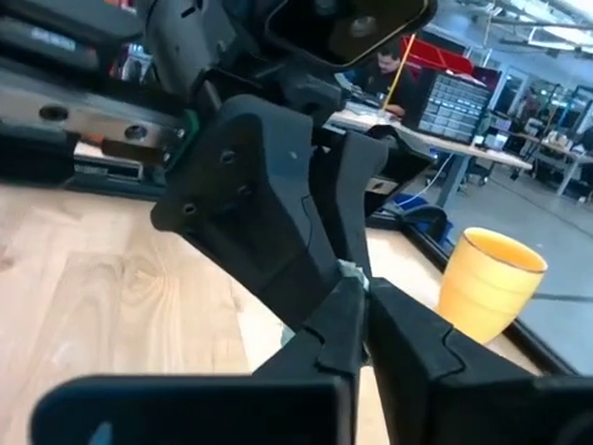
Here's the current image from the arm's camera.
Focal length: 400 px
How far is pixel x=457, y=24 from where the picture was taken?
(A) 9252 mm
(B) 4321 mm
B
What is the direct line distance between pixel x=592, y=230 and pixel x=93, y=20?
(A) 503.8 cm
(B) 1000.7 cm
A
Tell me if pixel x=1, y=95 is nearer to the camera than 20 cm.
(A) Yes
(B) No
A
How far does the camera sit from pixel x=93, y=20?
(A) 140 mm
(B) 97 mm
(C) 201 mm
B
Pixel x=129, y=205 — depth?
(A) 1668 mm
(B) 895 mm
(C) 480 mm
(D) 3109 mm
C
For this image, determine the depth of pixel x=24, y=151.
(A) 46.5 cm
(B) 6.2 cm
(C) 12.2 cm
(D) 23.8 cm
C
